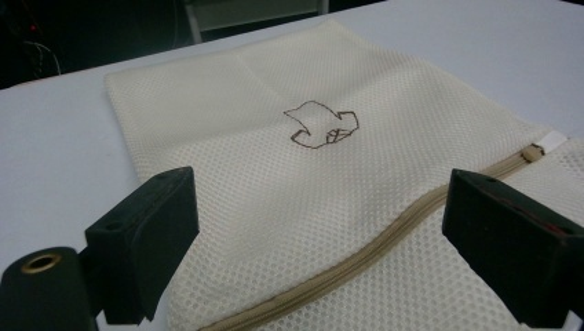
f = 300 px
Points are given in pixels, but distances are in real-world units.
dist pixel column 416, row 284 to pixel column 226, row 213:
11.6 cm.
the tan zip at column 386, row 239 camera range:
16.9 cm.
farther from lens, pixel column 442, row 32 or pixel column 244, row 79:
Pixel column 442, row 32.
